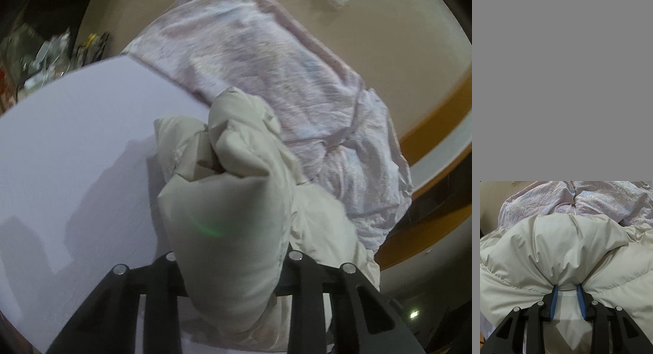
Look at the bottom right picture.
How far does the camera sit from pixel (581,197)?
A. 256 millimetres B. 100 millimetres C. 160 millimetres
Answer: A
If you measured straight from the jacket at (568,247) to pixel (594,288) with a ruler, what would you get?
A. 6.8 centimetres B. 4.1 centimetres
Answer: A
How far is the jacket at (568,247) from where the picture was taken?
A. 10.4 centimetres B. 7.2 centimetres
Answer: A
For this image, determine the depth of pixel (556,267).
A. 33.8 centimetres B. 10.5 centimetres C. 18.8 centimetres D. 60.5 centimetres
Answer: B
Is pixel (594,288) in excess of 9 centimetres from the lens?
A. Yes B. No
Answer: A
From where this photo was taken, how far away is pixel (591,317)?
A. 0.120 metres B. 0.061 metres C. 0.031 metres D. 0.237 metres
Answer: B
